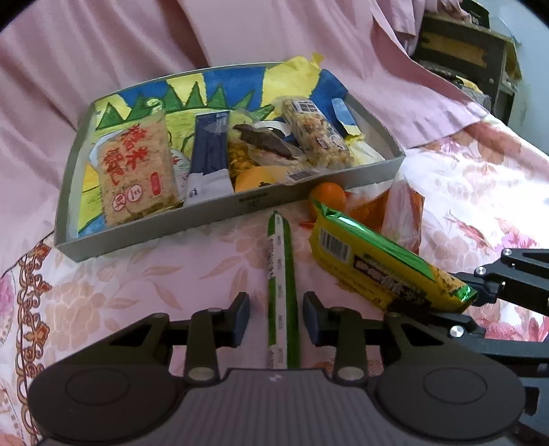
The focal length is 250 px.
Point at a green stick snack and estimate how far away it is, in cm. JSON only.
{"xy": [281, 285], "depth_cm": 15.4}
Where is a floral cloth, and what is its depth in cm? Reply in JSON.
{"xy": [137, 274], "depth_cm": 17.2}
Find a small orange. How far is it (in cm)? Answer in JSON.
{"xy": [328, 196], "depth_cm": 19.9}
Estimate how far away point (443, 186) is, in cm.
23.8
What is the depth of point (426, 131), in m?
0.301
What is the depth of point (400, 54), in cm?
31.5
